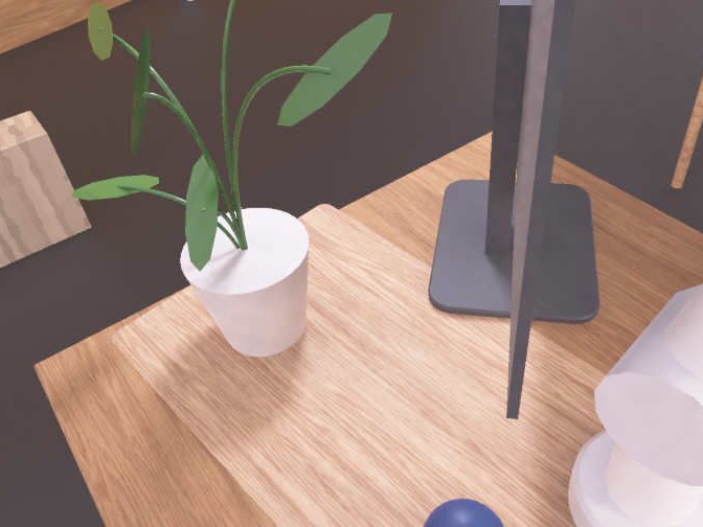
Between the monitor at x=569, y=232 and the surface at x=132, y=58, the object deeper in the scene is the surface at x=132, y=58.
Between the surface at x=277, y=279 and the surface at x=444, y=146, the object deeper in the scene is the surface at x=444, y=146.
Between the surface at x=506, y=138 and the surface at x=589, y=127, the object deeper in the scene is the surface at x=589, y=127.
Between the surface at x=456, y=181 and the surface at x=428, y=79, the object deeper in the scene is the surface at x=428, y=79.
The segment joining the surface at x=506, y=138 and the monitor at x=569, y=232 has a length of 0.17 m.
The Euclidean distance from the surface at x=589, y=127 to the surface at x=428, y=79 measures 0.60 m.
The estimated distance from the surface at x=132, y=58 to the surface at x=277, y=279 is 2.43 m.
